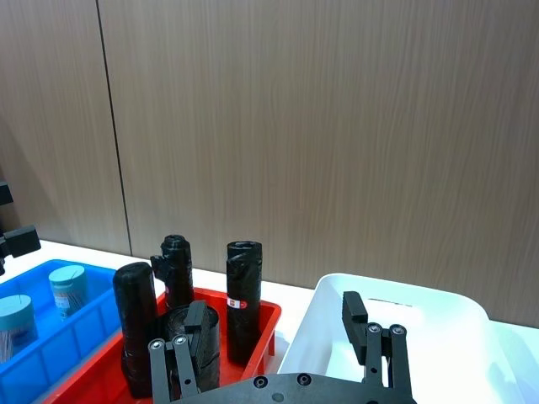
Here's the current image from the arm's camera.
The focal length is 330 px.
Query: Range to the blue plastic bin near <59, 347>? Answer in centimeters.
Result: 41.2
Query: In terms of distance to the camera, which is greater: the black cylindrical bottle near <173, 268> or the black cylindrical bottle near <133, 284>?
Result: black cylindrical bottle near <173, 268>
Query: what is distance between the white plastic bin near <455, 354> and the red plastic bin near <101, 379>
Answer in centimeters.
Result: 42.4
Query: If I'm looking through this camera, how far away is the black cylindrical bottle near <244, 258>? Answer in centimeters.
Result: 41.0
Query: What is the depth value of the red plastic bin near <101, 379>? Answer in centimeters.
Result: 36.6
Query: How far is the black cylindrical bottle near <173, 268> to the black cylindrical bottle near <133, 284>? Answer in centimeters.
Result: 9.0
